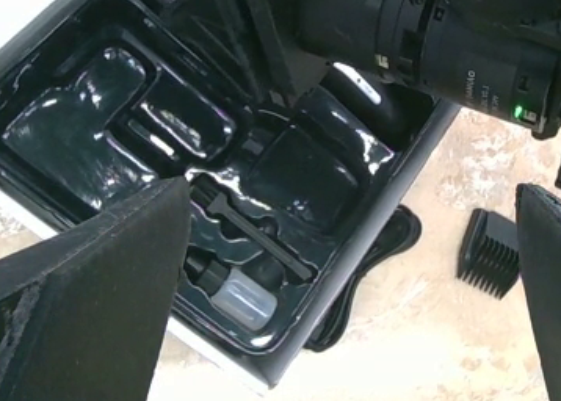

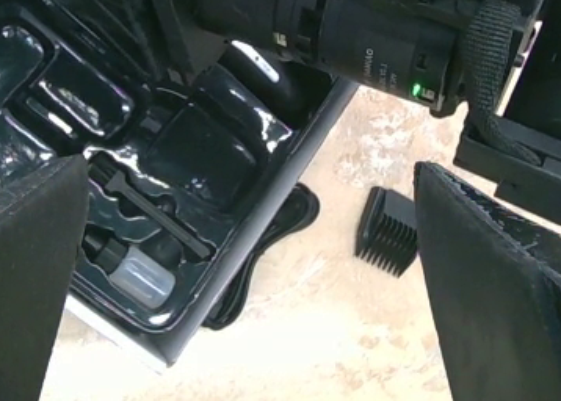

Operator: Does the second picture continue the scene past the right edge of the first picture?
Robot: Yes
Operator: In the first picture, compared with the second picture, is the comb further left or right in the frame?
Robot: Right
